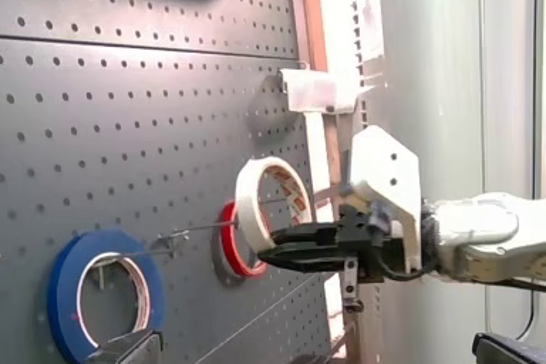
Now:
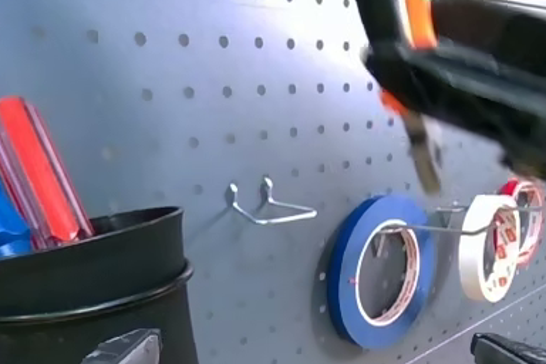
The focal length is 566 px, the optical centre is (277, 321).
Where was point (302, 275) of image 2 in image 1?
[17, 319]
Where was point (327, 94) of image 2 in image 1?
[1, 145]
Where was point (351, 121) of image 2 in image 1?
[36, 167]
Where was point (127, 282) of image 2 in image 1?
out of view
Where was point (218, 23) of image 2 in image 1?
out of view
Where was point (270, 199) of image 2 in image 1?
out of view
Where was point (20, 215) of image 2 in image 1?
out of view
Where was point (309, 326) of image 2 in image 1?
out of view
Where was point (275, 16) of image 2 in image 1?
out of view
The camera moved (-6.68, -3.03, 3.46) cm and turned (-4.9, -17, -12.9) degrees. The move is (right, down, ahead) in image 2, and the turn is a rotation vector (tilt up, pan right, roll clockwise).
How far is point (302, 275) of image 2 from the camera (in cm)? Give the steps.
Match in image 1: (17, 319)
Lens distortion: small
Without the rotation = (17, 319) rotated by (4.9, 17, 12.9) degrees = (210, 237)
Parallax in x = 210 − 302 = -92 px
Pixels from centre = 210 − 277 = -67 px
Depth = (focal length × move right − pixels from centre × move ahead) ÷ parallax = (566 × (-6.68) − (-67) × 3.46) ÷ (-92) = (-3780.88 − (-231.82)) ÷ (-92) = -3549.06 ÷ (-92) = 38.6 cm
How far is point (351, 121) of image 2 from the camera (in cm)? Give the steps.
Match in image 1: (36, 167)
Lens distortion: small
Without the rotation = (36, 167) rotated by (4.9, 17, 12.9) degrees = (255, 96)
Parallax in x = 255 − 351 = -96 px
Pixels from centre = 255 − 277 = -22 px
Depth = (focal length × move right − pixels from centre × move ahead) ÷ parallax = (566 × (-6.68) − (-22) × 3.46) ÷ (-96) = (-3780.88 − (-76.12)) ÷ (-96) = -3704.76 ÷ (-96) = 38.6 cm
